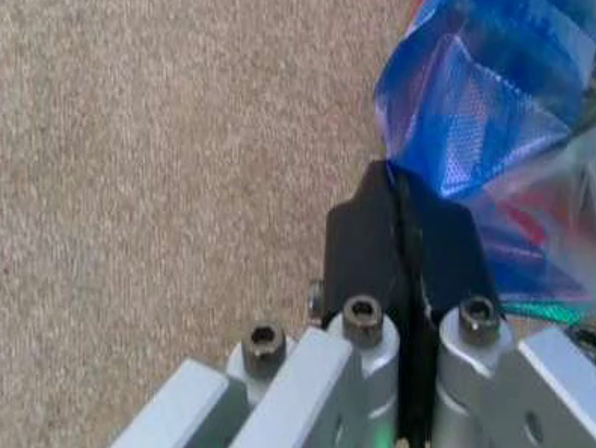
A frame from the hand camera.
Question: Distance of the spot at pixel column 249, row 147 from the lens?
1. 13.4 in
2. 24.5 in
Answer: 1

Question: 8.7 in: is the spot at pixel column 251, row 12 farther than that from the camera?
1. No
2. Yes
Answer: 2

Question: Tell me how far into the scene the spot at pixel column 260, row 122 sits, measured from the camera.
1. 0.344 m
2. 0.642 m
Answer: 1

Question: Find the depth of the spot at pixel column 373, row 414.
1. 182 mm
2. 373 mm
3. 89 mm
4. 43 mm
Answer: 3

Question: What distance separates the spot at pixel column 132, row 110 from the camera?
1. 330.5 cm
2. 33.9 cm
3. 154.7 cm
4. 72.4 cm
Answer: 2

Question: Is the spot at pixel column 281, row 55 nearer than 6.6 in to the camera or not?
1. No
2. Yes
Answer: 1

